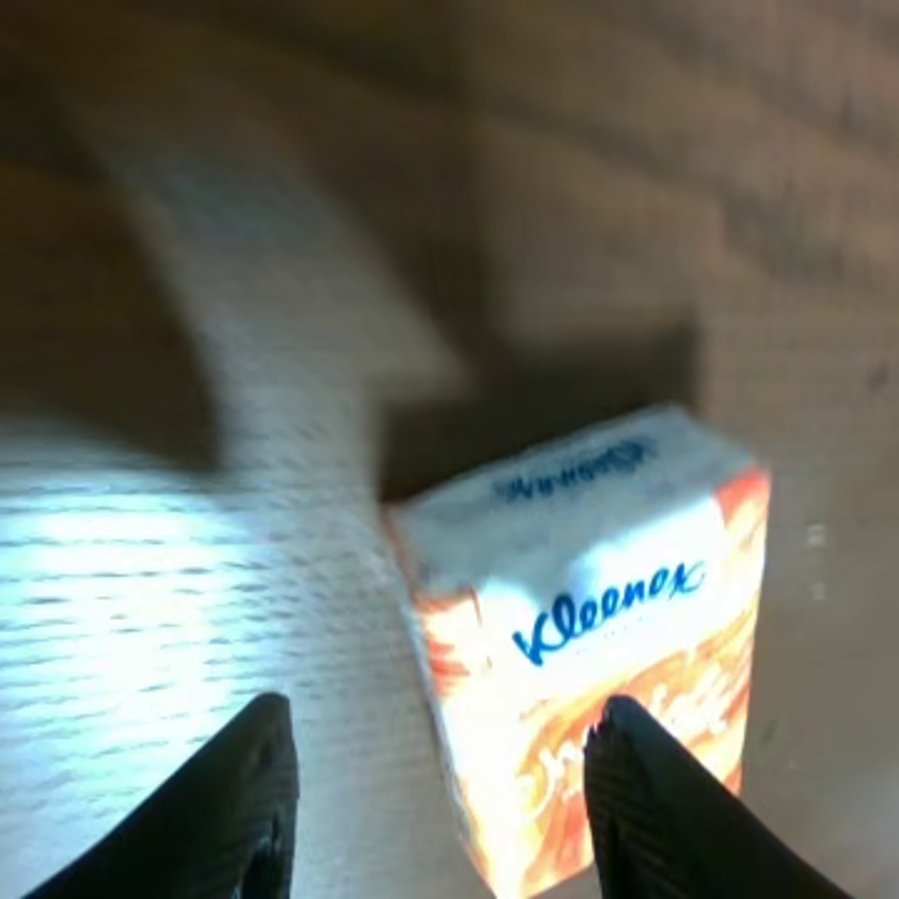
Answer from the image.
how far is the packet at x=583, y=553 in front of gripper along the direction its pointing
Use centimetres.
1.8 cm.
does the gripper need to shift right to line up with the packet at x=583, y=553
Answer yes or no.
yes
